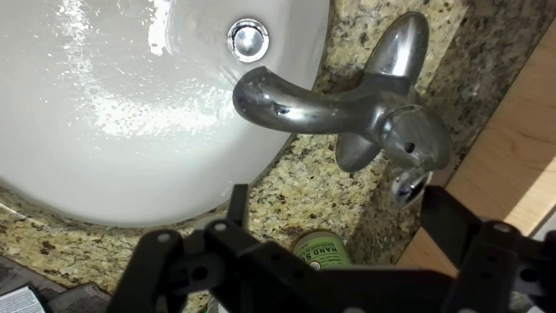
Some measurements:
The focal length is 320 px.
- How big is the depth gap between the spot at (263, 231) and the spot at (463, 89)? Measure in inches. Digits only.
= 4.3
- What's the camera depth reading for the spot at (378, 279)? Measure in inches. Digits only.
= 3.6
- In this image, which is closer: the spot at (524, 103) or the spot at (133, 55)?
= spot at (524, 103)
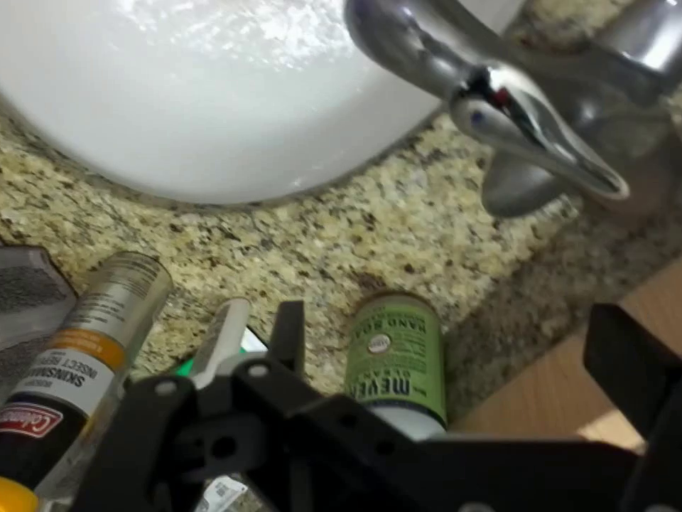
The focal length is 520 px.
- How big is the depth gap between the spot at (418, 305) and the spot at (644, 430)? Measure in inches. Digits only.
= 9.5
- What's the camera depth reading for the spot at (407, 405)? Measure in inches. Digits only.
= 11.9
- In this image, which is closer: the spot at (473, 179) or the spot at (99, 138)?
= spot at (473, 179)
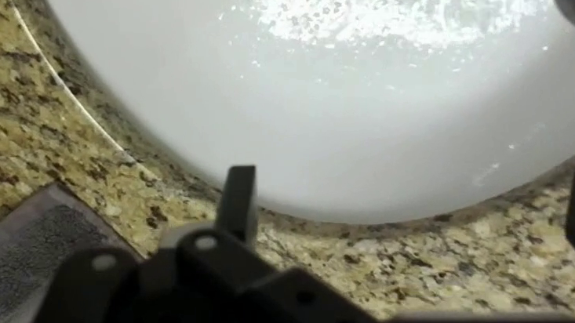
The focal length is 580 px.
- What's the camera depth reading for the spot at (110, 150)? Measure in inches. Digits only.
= 13.7
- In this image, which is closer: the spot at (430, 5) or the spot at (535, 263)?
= spot at (535, 263)
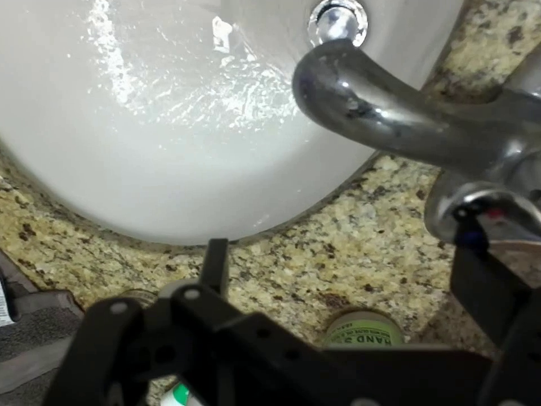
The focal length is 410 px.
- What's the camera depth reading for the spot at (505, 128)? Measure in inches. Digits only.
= 7.9
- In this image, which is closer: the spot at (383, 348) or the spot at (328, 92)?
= spot at (383, 348)
